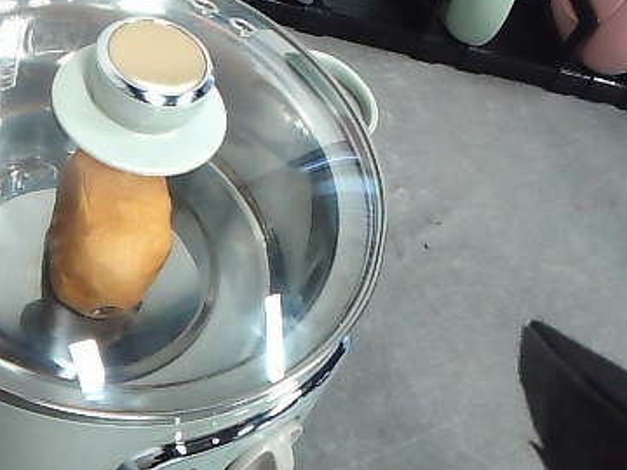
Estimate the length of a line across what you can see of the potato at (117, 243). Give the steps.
Physical span ≈ 5.7 cm
Edge pixels: (51, 225), (167, 257)
Span in the image = √((167 − 51)² + (257 − 225)²) = 120 px
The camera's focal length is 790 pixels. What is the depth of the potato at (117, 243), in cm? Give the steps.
Distance from the camera = focal length × physical span / span in the image = 790 × 5.7 / 120 = 37.5 cm
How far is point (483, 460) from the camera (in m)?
0.46
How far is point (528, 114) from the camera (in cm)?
69.0
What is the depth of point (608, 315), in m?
0.57
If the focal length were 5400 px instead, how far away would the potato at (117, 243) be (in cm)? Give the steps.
Distance from the camera = focal length × physical span / span in the image = 5400 × 5.7 / 120 = 256.5 cm
